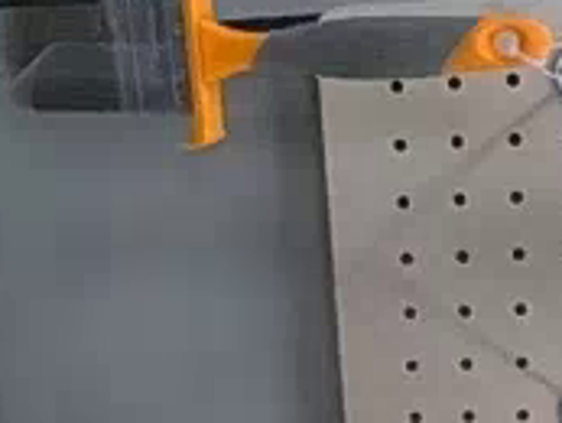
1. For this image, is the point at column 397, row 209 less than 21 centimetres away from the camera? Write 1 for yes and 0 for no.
0
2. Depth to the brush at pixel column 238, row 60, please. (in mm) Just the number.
289
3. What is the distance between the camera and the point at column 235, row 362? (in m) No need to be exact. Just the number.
0.43
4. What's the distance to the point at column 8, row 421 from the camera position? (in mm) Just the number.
475
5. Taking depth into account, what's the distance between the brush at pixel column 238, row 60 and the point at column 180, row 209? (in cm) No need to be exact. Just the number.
15
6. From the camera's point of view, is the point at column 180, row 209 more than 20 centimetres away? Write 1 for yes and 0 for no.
1
